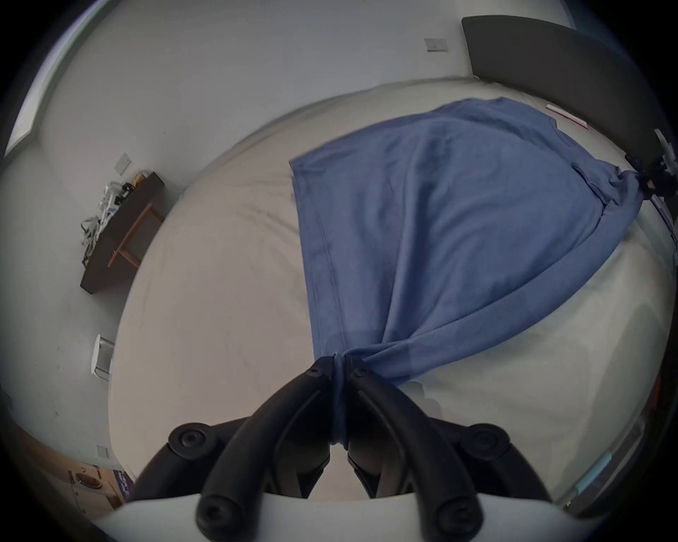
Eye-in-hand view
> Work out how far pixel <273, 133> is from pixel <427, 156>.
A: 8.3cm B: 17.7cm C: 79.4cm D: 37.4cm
C
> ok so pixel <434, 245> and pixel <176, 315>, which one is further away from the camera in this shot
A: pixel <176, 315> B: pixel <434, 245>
A
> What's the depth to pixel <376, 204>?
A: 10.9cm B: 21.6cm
B
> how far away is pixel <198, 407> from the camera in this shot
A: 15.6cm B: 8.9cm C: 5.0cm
A
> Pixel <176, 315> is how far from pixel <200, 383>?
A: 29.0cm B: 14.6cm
B
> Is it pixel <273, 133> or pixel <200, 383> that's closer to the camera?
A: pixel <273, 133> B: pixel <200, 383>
B
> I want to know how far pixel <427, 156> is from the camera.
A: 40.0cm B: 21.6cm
B
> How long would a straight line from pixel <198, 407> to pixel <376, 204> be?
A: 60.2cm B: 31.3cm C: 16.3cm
B
